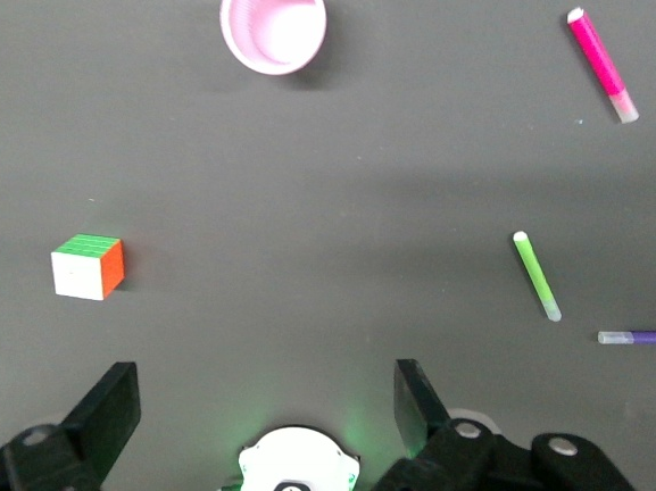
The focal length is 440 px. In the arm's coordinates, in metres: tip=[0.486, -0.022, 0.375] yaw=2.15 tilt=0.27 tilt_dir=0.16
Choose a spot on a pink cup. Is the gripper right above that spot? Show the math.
Pink cup: at (273, 8)
Spot straight below the gripper: (321, 170)
Offset right in the picture ≈ -0.048 m
Offset up in the picture ≈ 0.175 m
Picture right, in the arm's axes = (cos(yaw), sin(yaw)) = (cos(2.15), sin(2.15)) = (-0.547, 0.837)
Picture up, in the arm's axes = (-sin(yaw), cos(yaw)) = (-0.837, -0.547)
Move = offset right * picture right + offset up * picture up = -0.048 * (-0.547, 0.837) + 0.175 * (-0.837, -0.547) = (-0.120, -0.136) m
New position = tip + move = (0.486, -0.022) + (-0.120, -0.136) = (0.366, -0.158) m
Length of the move = sqrt((-0.120)^2 + (-0.136)^2) = 0.181 m
Lined up (within 0.02 m)? 0.181 >= 0.02, so no
